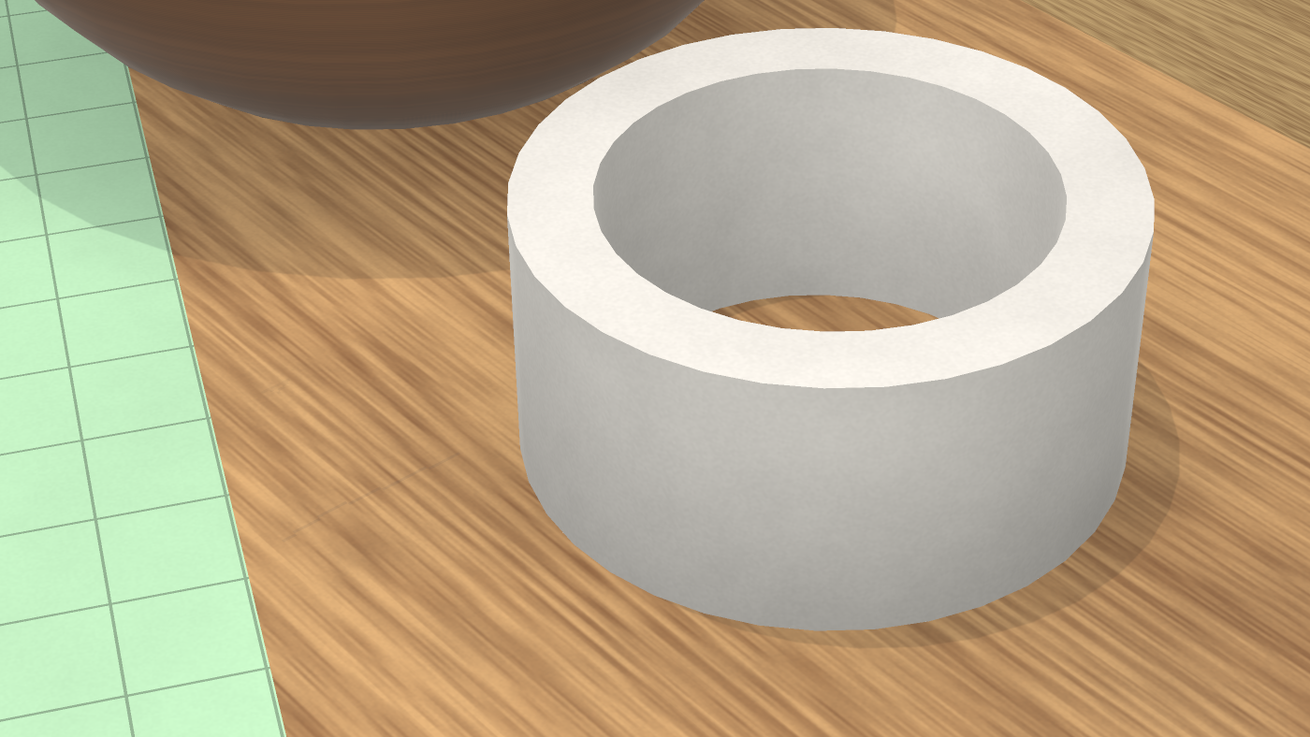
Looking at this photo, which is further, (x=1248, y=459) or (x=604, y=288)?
(x=1248, y=459)

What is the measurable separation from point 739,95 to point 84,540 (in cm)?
13.3

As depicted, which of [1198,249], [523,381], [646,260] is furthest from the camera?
[1198,249]

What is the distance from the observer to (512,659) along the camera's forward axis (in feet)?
1.364

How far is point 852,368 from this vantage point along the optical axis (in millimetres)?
395

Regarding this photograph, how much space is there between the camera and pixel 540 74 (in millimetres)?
499

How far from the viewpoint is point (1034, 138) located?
1.456 feet

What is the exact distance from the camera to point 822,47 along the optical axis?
0.468 metres

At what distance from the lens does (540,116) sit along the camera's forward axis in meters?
0.541

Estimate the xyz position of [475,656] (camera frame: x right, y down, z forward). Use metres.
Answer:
(-0.028, 0.045, 0.416)

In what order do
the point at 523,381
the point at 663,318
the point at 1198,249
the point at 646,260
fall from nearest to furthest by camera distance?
the point at 663,318 → the point at 523,381 → the point at 646,260 → the point at 1198,249

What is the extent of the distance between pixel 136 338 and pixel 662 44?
5.47 inches

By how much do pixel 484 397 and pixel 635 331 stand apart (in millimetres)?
72

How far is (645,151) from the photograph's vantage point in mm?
455

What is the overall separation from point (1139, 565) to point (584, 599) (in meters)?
0.089

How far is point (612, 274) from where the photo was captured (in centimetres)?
41.4

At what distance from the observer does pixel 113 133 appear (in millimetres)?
538

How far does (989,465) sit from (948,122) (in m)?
0.078

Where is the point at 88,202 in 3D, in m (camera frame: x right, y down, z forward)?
(-0.109, -0.032, 0.518)

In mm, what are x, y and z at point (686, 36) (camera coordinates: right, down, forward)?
(7, -70, 566)

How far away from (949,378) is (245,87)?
165mm

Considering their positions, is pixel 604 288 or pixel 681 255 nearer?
pixel 604 288
